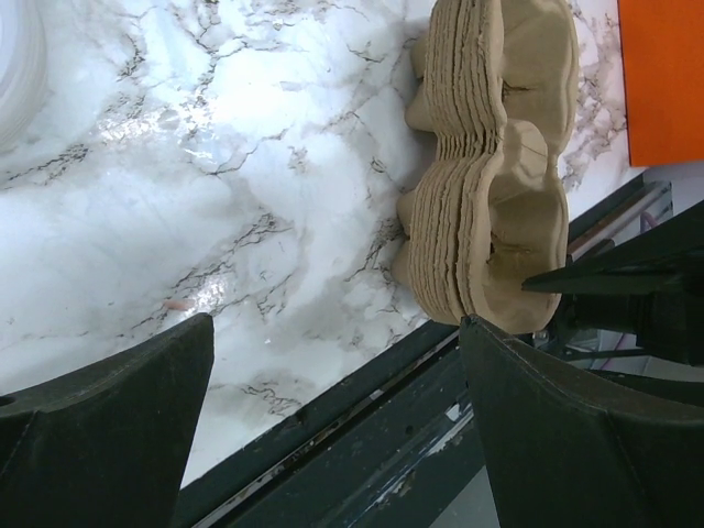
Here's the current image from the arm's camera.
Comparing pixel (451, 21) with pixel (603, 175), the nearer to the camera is pixel (451, 21).
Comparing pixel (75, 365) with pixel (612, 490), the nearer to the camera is pixel (612, 490).
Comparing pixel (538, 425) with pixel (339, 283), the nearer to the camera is pixel (538, 425).
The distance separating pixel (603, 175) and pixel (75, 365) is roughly 54.8 centimetres.
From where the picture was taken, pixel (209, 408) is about 23.0 centimetres away.
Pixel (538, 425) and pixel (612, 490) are 2.4 centimetres apart.
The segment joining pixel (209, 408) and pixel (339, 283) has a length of 10.6 centimetres.
